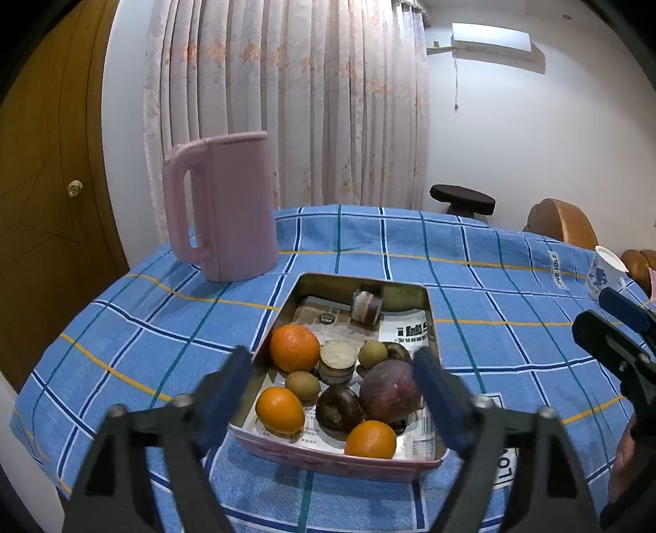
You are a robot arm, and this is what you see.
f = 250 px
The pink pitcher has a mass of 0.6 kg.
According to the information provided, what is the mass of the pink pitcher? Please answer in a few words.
0.6 kg
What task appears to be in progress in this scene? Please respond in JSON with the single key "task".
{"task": "reaching towards a tray of fruit with a gripper"}
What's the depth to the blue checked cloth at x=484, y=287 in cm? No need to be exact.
35 centimeters
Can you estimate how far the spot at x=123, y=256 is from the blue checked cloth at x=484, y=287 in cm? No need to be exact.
110 centimeters
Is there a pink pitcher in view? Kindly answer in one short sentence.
Yes, a pink pitcher is in view.
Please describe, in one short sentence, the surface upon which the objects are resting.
The objects are resting on a surface covered with a blue checked cloth.
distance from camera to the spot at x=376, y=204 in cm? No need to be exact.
184 centimeters
